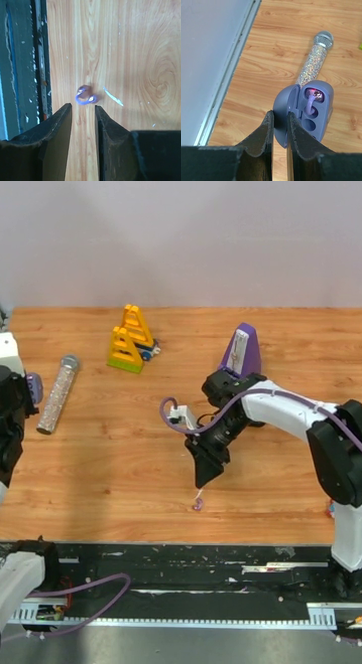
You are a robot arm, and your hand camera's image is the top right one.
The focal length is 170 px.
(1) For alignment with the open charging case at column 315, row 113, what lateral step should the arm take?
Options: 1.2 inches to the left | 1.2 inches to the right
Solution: 1.2 inches to the right
